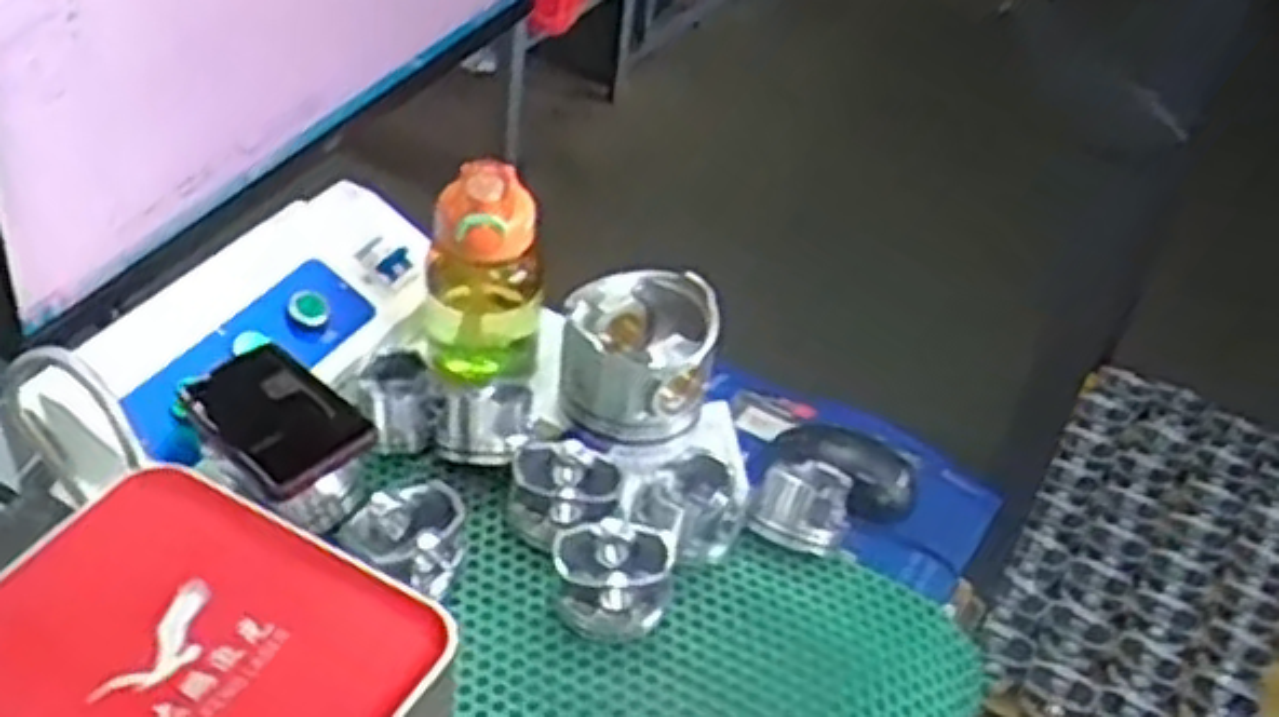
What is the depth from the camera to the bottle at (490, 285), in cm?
99.4
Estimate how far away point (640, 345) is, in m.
0.930
